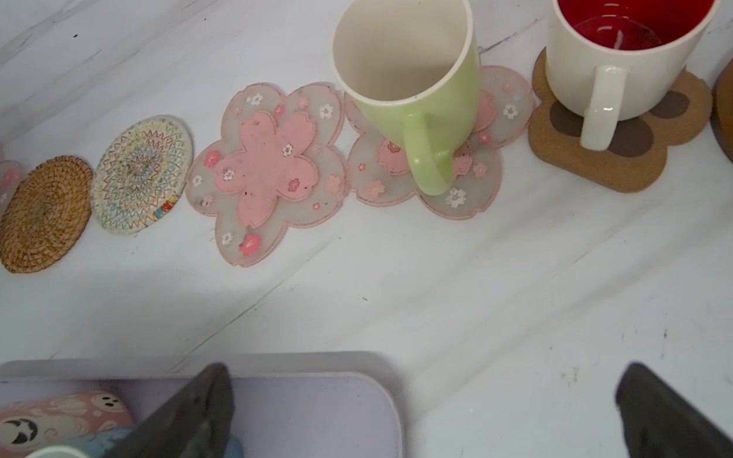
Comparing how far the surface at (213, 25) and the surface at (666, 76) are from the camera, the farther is the surface at (213, 25).
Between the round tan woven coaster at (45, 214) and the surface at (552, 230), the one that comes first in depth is the surface at (552, 230).
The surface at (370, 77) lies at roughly 24.4 cm from the camera.
